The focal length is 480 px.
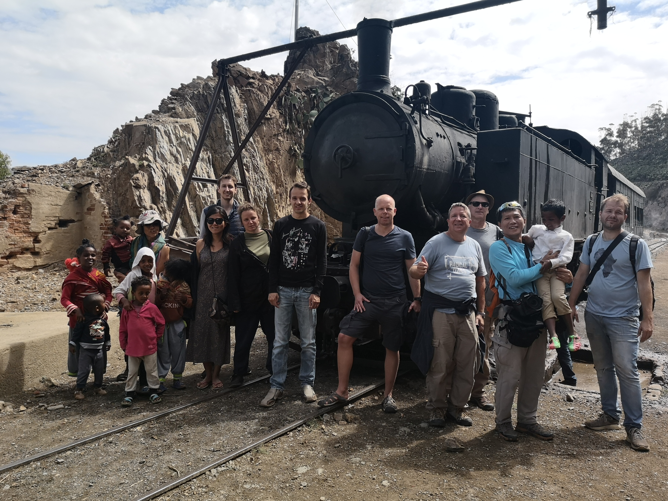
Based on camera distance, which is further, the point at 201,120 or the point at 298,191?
the point at 201,120

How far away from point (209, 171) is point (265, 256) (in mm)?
10542

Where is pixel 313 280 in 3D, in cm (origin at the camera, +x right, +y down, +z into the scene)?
(-19, 28, 437)

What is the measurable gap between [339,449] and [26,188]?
9.18 m

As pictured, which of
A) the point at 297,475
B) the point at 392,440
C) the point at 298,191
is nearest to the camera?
the point at 297,475

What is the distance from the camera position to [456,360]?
3.82 m

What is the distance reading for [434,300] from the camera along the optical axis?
3.82 metres

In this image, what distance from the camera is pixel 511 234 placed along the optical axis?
3.69 metres

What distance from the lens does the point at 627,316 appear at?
3551mm

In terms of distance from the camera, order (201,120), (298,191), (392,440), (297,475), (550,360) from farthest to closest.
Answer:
(201,120), (550,360), (298,191), (392,440), (297,475)

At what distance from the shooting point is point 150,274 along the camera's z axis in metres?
4.64

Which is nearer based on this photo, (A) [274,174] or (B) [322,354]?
(B) [322,354]

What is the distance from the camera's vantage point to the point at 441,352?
376 cm

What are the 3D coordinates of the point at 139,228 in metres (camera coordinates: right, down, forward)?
(-1.98, -0.22, 4.86)

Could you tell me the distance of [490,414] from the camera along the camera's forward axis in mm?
4086

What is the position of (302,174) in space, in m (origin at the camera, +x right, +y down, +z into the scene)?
(-1.19, -2.83, 17.91)

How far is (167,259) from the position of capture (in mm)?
4988

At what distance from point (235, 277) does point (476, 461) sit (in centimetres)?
258

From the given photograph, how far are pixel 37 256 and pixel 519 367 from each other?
9.67m

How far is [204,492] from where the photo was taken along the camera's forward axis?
2.85 meters

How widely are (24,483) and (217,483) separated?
1195 millimetres

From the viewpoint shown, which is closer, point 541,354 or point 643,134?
point 541,354

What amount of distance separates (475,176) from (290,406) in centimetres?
367
